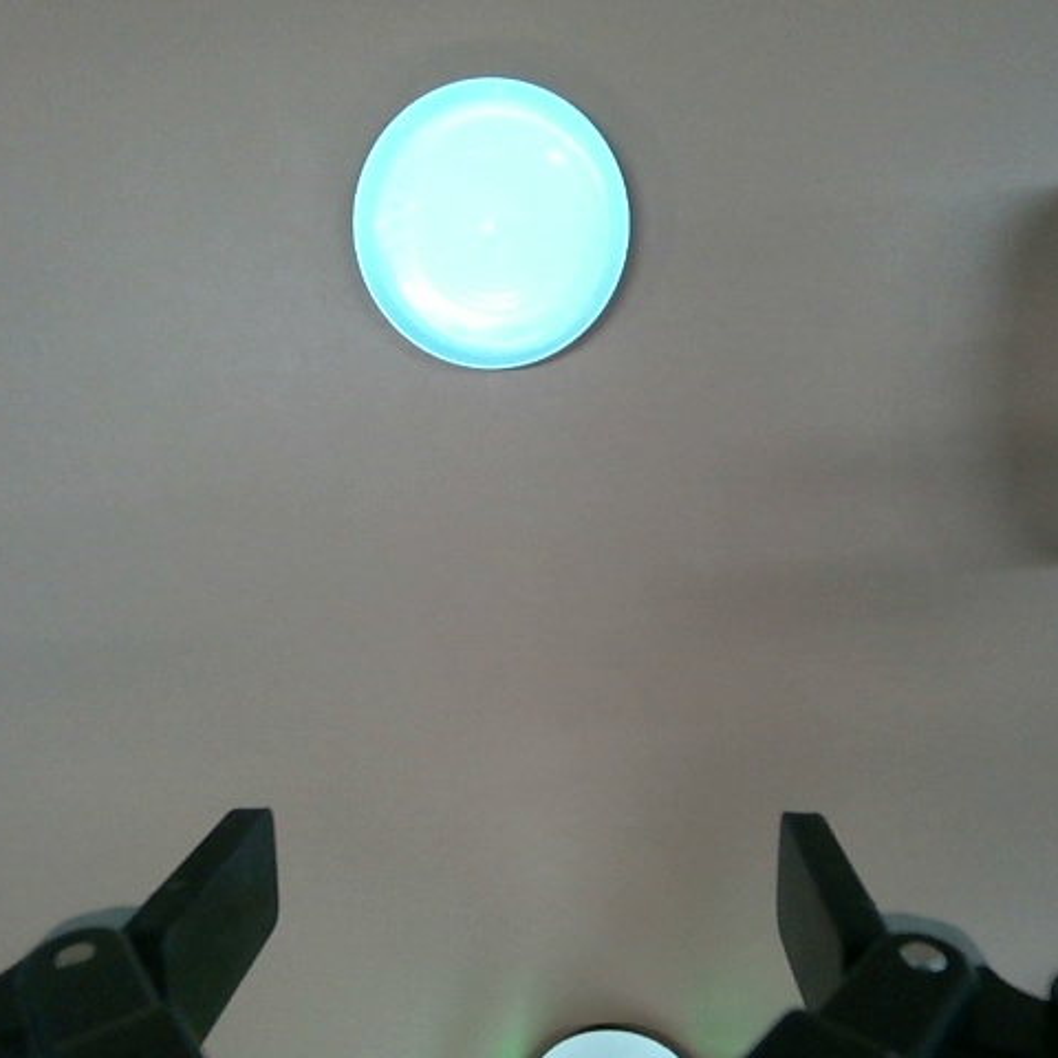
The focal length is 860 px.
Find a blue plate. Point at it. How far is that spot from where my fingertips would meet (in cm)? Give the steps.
Where the fingertips would meet: at (526, 861), depth ≈ 16.4 cm
Blue plate: at (492, 219), depth ≈ 58.0 cm
Forward = object depth - fingertip depth = 58.0 - 16.4 = 41.6 cm
Right of the fingertips ≈ -4.9 cm
Down from the fingertips ≈ -27.9 cm
Distance = √(forward² + right² + down²) = √(41.6² + (-4.9)² + (-27.9)²) = 50.3 cm
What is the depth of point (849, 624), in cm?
62.5
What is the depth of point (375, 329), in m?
0.603
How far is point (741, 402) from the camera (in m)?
0.599
